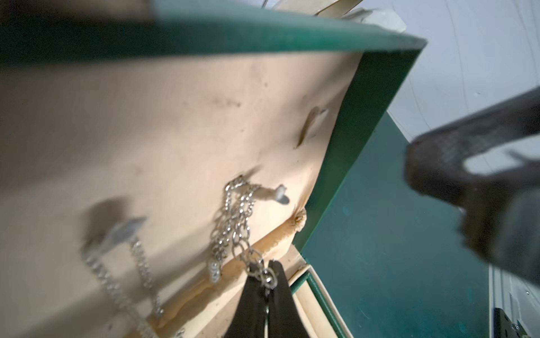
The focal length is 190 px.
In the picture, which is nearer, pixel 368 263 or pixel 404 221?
pixel 368 263

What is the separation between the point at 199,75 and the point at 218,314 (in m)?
0.138

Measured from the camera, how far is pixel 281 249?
154 mm

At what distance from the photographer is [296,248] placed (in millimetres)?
186

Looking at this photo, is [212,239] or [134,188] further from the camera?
[212,239]

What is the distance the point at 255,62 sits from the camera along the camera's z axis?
0.056 m

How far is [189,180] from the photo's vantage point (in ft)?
0.207

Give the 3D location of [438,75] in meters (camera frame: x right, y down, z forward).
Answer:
(0.433, -0.208, 0.476)

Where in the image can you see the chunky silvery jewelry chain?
(234, 231)

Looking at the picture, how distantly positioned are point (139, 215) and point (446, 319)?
1.600ft

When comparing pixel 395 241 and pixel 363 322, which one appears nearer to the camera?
pixel 363 322

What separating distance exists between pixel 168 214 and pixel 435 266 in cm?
49.2

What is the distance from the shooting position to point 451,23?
43.2 centimetres

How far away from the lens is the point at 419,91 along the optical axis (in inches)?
20.09

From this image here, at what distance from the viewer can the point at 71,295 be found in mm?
63

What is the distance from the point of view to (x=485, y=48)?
0.410 meters

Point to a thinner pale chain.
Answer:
[141,263]

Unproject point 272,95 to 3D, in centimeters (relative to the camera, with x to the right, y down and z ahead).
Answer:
(0.2, -2.2, 6.6)

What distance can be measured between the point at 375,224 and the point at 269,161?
1.036 feet
